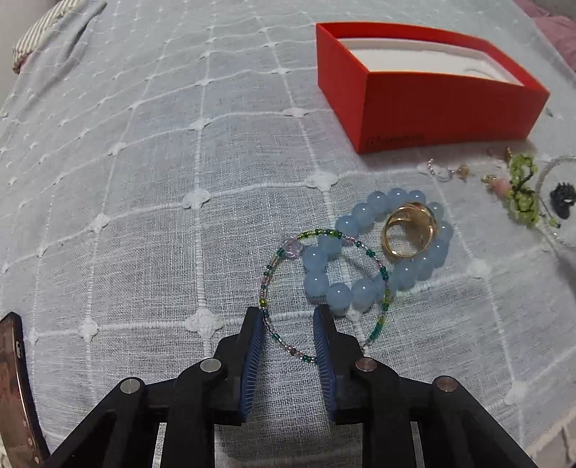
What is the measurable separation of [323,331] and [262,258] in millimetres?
42

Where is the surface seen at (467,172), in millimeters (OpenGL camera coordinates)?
(113, 43, -128)

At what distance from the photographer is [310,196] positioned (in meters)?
0.12

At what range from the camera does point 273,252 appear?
11.4 centimetres

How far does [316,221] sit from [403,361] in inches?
2.98

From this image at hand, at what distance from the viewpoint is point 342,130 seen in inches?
5.68

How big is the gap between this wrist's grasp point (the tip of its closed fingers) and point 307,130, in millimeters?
102

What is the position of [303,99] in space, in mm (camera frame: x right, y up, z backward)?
(11, 96, -156)

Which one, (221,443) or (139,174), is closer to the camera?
(221,443)

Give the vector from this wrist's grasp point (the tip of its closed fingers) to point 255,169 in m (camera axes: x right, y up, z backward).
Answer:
(-0.017, 0.073, -0.002)

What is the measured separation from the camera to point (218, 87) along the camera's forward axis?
171 millimetres

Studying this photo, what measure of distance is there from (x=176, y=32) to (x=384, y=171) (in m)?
0.39

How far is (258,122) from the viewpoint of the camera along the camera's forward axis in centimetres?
14.7

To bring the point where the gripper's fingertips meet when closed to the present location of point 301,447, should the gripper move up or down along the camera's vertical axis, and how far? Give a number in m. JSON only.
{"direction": "down", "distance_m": 0.050}

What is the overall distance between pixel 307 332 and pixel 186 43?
34.7 cm

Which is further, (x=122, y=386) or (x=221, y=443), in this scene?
(x=221, y=443)

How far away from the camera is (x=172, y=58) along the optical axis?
21.6 cm

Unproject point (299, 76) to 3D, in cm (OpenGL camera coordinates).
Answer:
(0.9, 12.9, -17.1)

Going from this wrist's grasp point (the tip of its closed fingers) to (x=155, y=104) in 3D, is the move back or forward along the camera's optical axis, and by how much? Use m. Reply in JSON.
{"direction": "forward", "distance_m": 0.041}

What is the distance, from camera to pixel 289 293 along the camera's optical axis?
10.6cm

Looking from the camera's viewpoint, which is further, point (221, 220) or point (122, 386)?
point (221, 220)

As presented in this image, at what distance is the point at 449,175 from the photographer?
130 mm

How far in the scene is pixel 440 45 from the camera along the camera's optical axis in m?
0.14

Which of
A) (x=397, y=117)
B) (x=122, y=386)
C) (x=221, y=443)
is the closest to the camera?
(x=122, y=386)

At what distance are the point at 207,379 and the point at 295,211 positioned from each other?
0.274ft

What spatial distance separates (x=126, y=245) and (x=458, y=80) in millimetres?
198

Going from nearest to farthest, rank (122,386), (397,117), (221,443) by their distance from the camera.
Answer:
(122,386) → (221,443) → (397,117)
